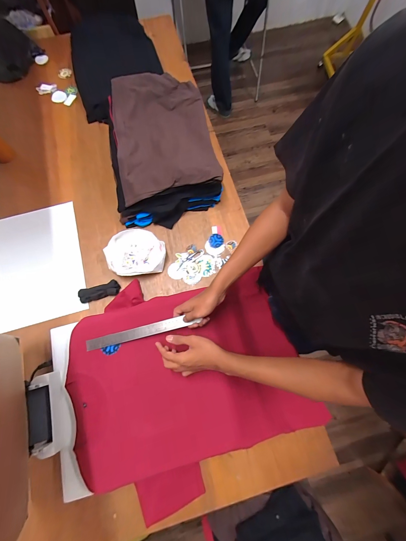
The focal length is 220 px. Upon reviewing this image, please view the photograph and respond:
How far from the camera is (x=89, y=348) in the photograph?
0.60 meters

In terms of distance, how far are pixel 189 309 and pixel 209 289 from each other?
7.4cm

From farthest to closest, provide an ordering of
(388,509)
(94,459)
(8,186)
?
(388,509)
(8,186)
(94,459)

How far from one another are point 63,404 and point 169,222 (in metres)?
0.63

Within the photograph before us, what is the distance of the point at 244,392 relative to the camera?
63.9 cm

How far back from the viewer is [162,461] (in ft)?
1.76

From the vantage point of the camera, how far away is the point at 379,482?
4.000 ft

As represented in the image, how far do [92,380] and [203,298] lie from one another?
1.237ft

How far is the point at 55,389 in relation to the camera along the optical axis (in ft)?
1.94

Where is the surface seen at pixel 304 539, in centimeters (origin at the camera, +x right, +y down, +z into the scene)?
(33.5, 88.4, 73.3)

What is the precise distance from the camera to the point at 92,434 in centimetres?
55.7

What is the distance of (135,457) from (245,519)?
56.8 cm

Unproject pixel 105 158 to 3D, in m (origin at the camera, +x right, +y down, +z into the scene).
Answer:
(-0.394, -0.455, 0.905)

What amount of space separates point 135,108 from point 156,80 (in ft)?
0.44

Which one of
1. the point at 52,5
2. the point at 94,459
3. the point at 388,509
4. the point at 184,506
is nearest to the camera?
the point at 94,459

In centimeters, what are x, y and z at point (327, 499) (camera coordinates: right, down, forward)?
(67.4, 124.0, 121.1)

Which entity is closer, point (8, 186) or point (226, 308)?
point (226, 308)

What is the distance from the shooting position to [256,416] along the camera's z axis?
61.3cm

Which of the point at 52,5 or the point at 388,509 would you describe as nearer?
the point at 52,5

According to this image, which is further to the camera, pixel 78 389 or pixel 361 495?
pixel 361 495

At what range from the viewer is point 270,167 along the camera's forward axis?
186.2 cm

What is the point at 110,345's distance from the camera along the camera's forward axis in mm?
609

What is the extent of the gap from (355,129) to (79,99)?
1.17 metres
